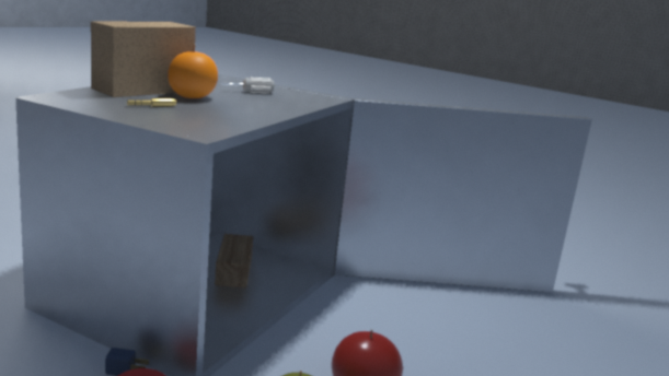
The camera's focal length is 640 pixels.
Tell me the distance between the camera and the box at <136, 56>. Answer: 80.3 centimetres
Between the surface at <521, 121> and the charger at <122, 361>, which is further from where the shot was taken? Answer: the surface at <521, 121>
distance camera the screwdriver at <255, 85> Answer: 90.7 centimetres
